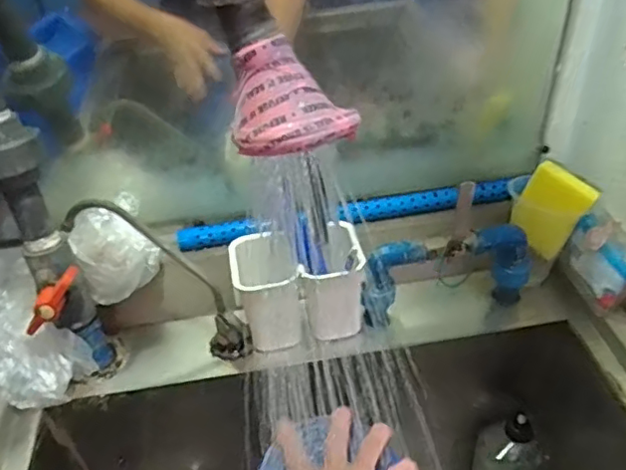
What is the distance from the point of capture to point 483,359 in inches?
31.73

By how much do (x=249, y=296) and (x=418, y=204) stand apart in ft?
0.81

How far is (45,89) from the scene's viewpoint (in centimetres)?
67.7

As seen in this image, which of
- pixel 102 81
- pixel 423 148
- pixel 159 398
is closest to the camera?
pixel 423 148

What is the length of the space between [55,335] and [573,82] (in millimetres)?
677

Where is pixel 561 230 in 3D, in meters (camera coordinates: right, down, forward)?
(0.288, -0.005, 0.681)

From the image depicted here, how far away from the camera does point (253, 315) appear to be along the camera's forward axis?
69.1 cm

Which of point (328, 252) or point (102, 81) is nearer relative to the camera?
point (328, 252)

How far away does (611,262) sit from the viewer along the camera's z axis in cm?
66.1

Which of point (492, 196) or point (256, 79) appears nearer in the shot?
point (256, 79)

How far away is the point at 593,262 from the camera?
2.250 ft

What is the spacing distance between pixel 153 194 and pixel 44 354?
0.729ft

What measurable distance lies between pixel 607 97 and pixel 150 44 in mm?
933

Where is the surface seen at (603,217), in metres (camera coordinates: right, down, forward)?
(0.340, -0.020, 0.689)

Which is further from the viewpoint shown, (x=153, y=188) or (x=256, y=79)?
(x=153, y=188)

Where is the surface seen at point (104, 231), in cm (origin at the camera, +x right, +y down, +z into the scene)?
(-23.4, -0.4, 66.0)

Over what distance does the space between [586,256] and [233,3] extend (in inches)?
22.18

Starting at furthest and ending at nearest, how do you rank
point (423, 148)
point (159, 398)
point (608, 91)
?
point (159, 398), point (423, 148), point (608, 91)

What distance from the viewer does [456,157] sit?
0.76m

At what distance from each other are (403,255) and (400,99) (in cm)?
18.8

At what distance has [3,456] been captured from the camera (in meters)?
0.61

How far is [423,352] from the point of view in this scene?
84.6cm

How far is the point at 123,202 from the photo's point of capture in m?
0.69
